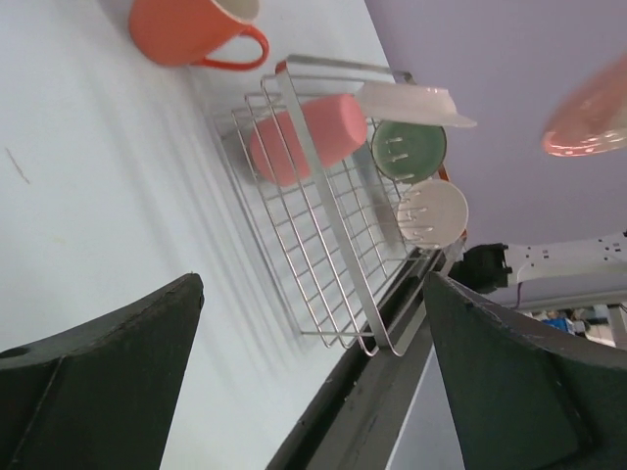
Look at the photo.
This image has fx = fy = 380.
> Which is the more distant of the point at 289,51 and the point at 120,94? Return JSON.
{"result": "point at 289,51"}
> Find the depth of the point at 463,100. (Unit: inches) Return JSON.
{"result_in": 36.4}
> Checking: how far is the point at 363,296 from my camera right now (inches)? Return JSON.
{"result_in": 14.0}
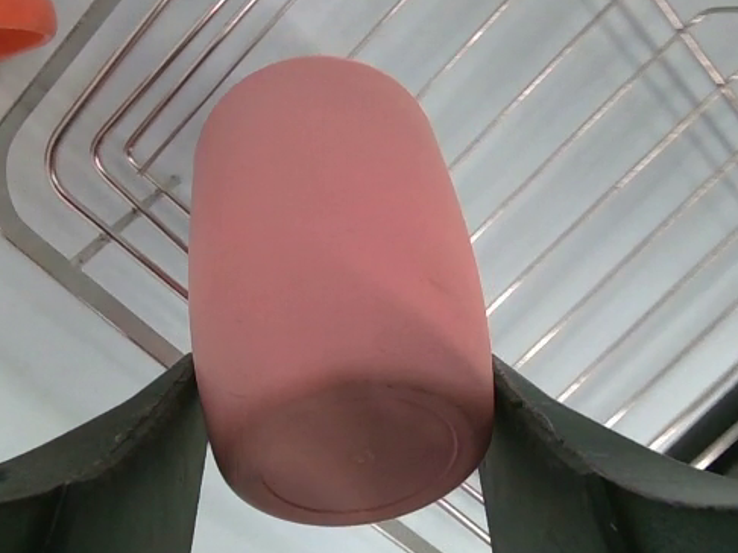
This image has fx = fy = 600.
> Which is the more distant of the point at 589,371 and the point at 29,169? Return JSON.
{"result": "point at 589,371"}
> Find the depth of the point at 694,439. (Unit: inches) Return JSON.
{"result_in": 13.2}
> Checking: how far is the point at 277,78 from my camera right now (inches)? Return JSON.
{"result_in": 5.8}
